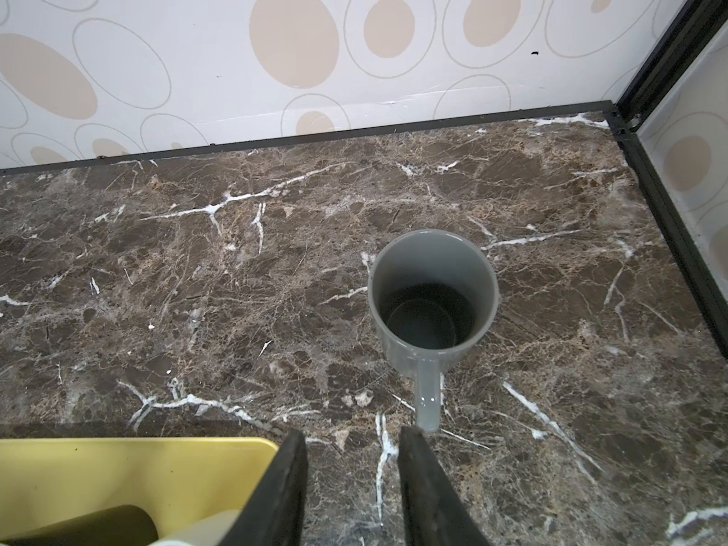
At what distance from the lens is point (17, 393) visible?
31.1 centimetres

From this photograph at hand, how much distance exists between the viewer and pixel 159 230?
38.2 centimetres

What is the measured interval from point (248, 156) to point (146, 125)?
0.568 feet

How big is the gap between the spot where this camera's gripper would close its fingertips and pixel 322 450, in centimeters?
19.7

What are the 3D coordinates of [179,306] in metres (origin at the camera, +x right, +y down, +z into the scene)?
(-0.208, 0.036, 0.335)

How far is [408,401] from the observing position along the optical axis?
27.5 centimetres

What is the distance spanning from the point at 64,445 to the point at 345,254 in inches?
12.68

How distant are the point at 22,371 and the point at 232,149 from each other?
0.344m

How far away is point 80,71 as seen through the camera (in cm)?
37.5

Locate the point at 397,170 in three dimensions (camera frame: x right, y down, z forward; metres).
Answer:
(0.042, -0.120, 0.384)

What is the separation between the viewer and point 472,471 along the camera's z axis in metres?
0.249

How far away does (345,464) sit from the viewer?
259 millimetres

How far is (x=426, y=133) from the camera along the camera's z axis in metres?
0.405

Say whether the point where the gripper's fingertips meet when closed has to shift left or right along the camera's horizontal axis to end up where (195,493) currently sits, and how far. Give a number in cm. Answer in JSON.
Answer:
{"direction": "left", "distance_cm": 13.9}

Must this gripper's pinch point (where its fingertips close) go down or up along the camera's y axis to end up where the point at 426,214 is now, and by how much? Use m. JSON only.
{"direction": "up", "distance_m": 0.113}

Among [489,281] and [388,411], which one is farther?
[388,411]

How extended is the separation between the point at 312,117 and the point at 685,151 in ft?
1.514

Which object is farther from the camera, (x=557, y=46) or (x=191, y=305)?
(x=557, y=46)

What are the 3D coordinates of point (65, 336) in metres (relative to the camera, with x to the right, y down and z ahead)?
(-0.339, 0.067, 0.333)

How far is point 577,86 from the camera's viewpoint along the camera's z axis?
40.5 centimetres

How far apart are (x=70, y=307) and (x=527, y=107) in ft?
2.069

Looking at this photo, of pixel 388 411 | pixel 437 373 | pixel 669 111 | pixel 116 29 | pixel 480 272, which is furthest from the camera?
pixel 669 111

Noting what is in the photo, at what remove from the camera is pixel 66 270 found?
1.217 feet

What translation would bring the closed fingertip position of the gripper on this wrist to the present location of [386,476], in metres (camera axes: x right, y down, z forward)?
(0.023, 0.107, 0.158)

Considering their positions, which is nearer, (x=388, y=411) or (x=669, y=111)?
(x=388, y=411)

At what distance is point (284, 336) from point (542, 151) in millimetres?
361

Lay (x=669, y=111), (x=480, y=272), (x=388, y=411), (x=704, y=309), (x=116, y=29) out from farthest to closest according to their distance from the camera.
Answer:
(x=669, y=111) → (x=116, y=29) → (x=704, y=309) → (x=388, y=411) → (x=480, y=272)
